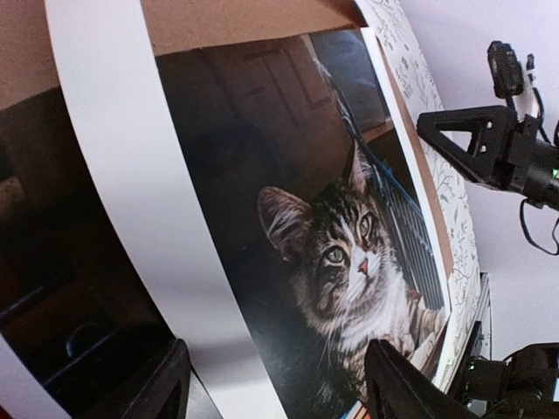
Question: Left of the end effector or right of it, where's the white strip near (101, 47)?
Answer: left

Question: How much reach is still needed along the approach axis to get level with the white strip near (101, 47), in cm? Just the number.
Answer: 3.9

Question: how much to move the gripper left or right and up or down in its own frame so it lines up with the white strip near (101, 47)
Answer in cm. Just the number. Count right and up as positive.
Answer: (-6.4, 10.2)

